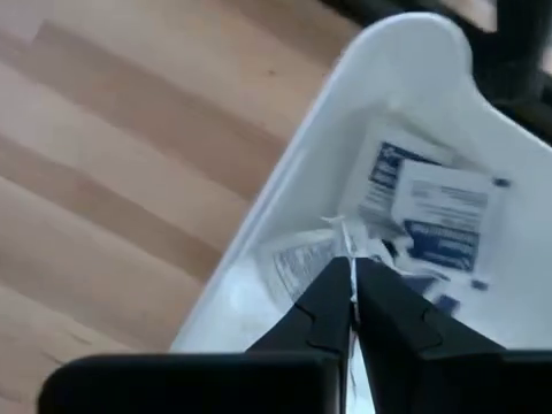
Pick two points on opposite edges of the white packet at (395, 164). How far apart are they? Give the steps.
True size ≈ 4.4 cm
Edge pixels: (363, 217), (415, 134)
Size in the image = √((415 - 363)² + (217 - 134)²) = 98 px
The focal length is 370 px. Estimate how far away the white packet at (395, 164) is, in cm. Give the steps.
Depth = focal length × true size / size in the image = 370 × 4.4 / 98 = 16.6 cm
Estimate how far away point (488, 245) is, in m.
0.17
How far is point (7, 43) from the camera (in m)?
0.16
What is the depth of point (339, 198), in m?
0.17
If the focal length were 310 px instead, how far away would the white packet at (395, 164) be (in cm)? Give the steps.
Depth = focal length × true size / size in the image = 310 × 4.4 / 98 = 13.9 cm
